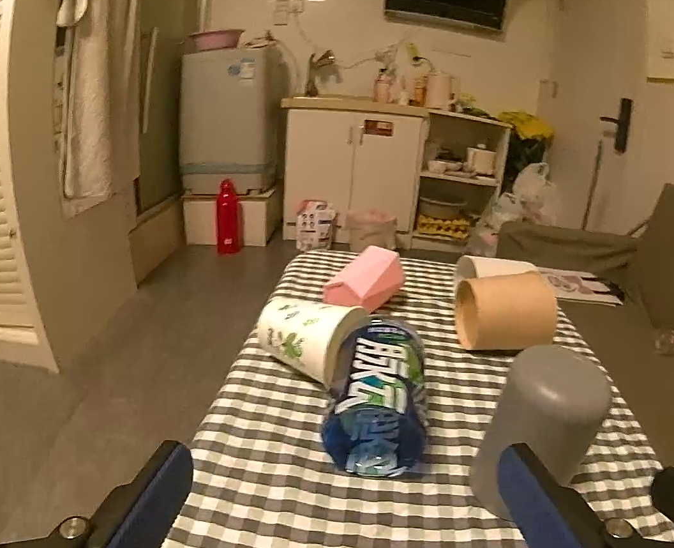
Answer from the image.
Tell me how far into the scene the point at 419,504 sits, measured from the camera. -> About 0.215 m.
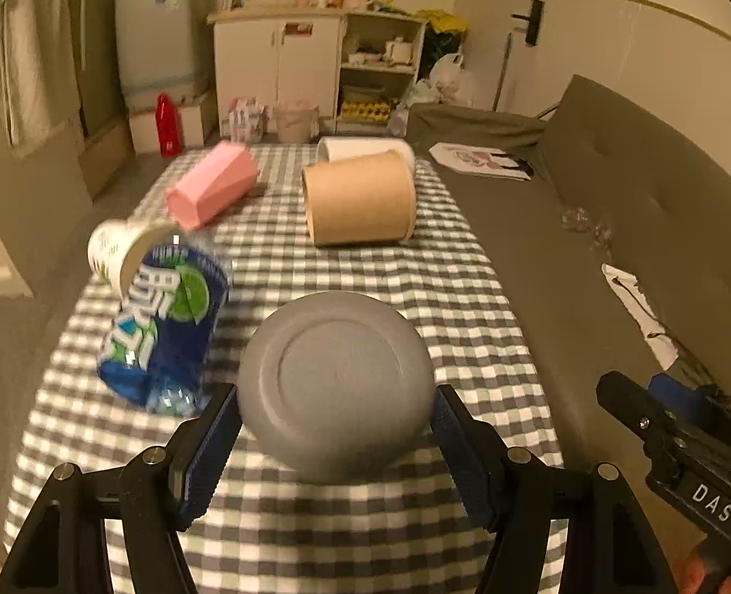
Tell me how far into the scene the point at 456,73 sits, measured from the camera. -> About 1.686 m.
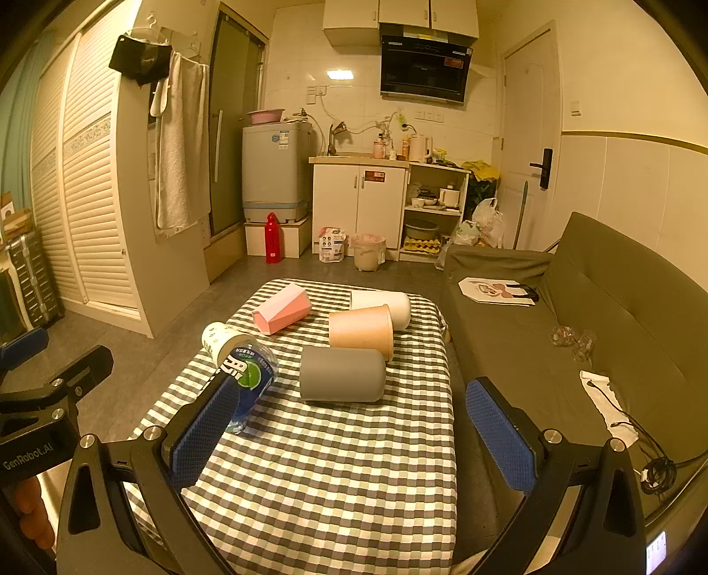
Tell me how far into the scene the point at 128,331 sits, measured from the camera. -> About 1.145 m.
